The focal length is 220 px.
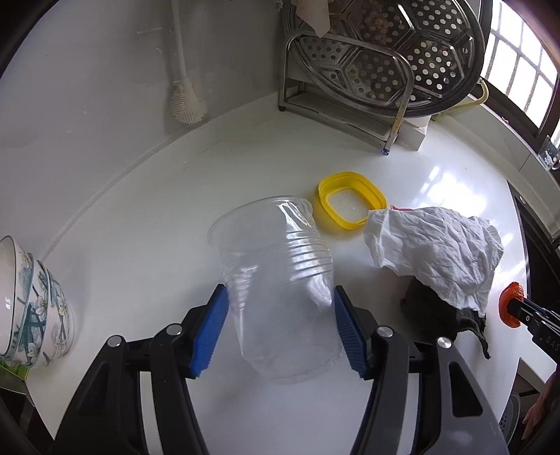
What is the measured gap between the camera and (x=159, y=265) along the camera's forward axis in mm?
185

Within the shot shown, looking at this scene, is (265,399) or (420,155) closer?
(265,399)

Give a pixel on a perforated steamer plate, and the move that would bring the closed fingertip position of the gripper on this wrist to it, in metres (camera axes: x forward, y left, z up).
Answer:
(376, 73), offset (0.093, -0.141, 0.270)

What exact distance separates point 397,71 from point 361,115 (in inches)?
4.88

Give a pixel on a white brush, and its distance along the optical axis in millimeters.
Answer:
(187,105), 210 millimeters

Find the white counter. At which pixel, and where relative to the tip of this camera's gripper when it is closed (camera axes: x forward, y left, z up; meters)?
(140, 245), offset (0.065, 0.150, 0.023)

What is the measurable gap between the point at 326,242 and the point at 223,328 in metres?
0.124

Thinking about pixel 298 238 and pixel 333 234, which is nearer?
pixel 298 238

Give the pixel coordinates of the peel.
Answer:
(505,305)

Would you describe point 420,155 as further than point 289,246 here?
Yes

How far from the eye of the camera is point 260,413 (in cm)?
12.1

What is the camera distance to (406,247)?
0.447 ft

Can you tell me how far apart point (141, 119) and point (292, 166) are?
20.2 cm

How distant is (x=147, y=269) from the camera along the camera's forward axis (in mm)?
182

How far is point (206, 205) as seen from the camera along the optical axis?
228 mm

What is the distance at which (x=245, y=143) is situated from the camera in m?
0.296

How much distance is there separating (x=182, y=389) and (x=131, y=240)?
0.684 ft

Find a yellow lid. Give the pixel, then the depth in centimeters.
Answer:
(351,200), 24.1 centimeters

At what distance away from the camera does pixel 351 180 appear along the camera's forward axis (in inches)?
9.59

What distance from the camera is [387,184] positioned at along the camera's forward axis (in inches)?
10.29

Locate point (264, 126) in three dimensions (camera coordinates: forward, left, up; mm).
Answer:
(327, 27, 182)

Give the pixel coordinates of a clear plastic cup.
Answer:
(276, 265)

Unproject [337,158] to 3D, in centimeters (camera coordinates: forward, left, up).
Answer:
(28.5, -8.2, 10.9)
